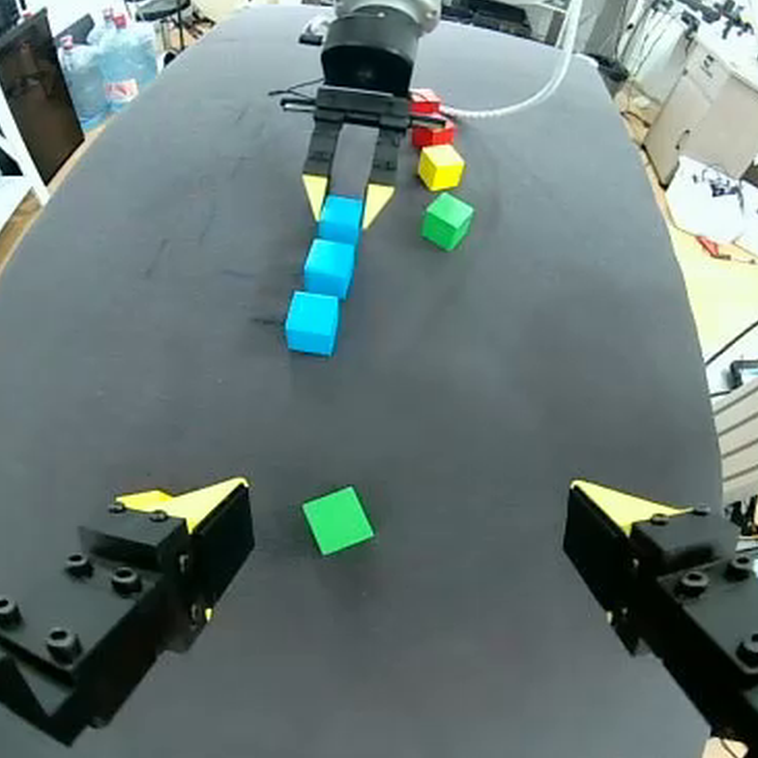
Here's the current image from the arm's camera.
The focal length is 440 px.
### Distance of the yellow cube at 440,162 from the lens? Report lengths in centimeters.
37.7 cm or so.

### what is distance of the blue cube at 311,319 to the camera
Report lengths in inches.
Looks like 11.0 in.

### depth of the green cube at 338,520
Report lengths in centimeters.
Around 21.9 cm.

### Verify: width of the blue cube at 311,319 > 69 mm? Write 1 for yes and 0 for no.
0

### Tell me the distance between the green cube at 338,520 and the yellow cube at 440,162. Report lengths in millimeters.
About 308 mm, straight-line.

